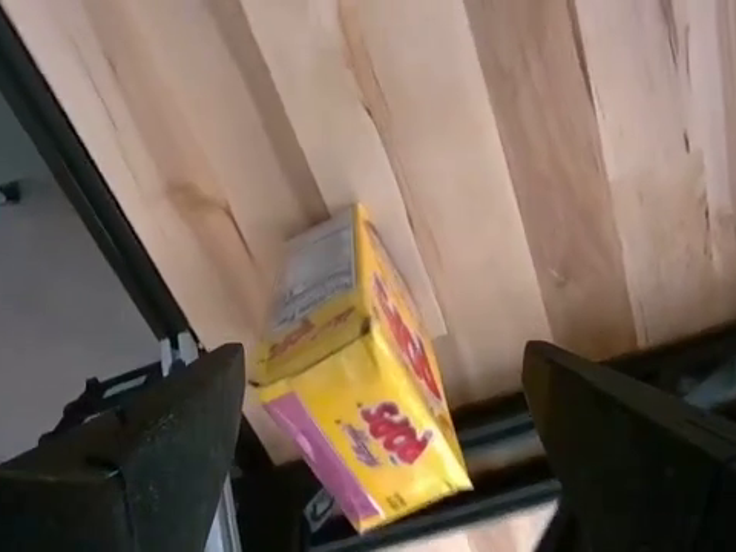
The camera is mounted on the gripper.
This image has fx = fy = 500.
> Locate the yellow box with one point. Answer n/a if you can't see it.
364,376
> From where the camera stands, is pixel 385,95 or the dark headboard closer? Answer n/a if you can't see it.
n/a
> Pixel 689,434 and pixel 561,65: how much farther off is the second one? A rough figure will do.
157 millimeters
